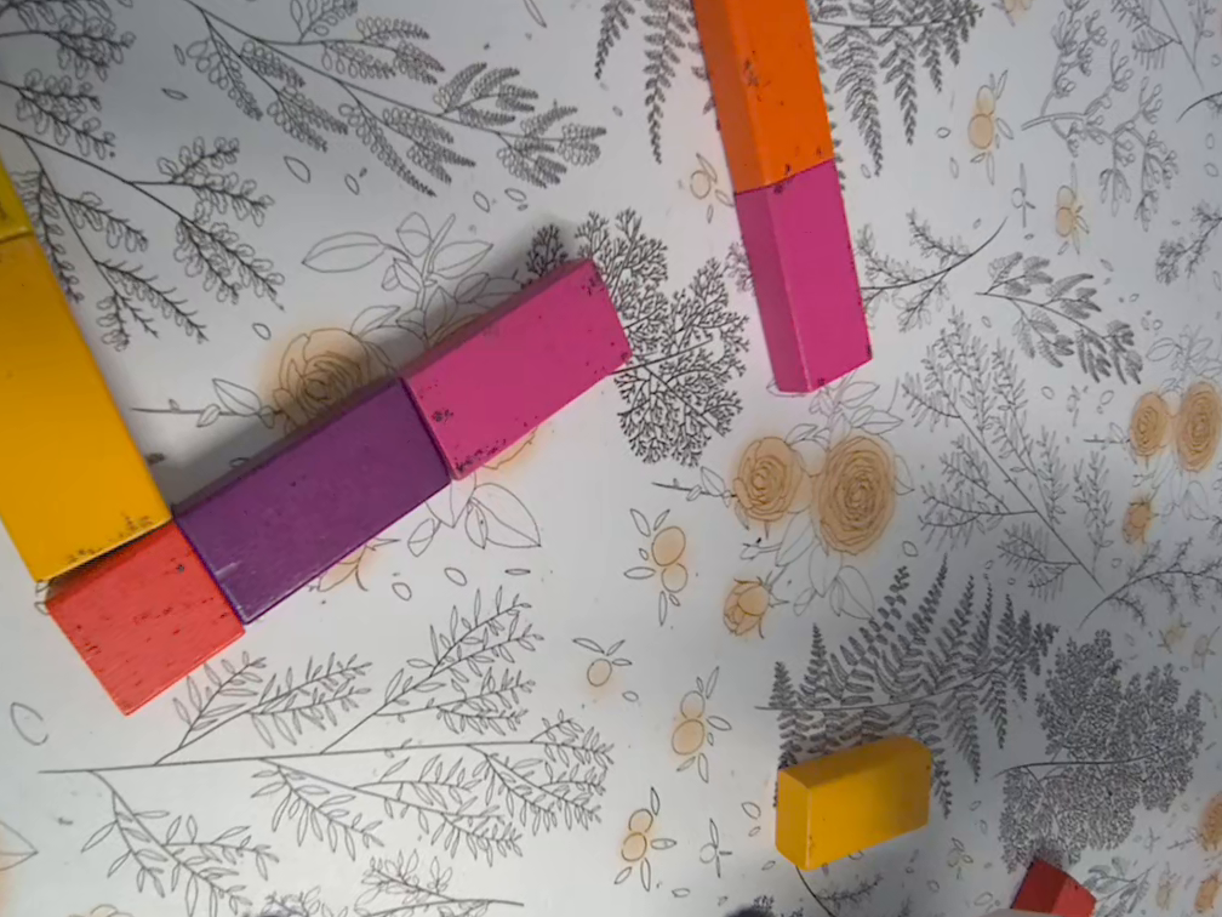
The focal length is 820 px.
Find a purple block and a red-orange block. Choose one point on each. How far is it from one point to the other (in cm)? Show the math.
Purple block: at (352, 473), depth ≈ 19.5 cm
Red-orange block: at (141, 609), depth ≈ 17.8 cm
Gap in the image plane ≈ 5.1 cm
Depth gap = 19.5 - 17.8 = 1.7 cm
Total distance = √(gap in the image plane² + depth gap²) = √(5.1² + 1.7²) = 5.4 cm
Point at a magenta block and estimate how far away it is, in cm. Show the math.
Location: (544, 347)
Edges: (428, 426), (612, 306)
Apparent span = √((612 - 428)² + (426 - 306)²) = 220 px
True span ≈ 5.9 cm
Distance from the camera = focal length · true span / apparent span = 820 · 5.9 / 220 = 22.0 cm
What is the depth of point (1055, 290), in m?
0.321
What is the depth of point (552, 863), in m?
0.251
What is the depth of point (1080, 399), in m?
0.336
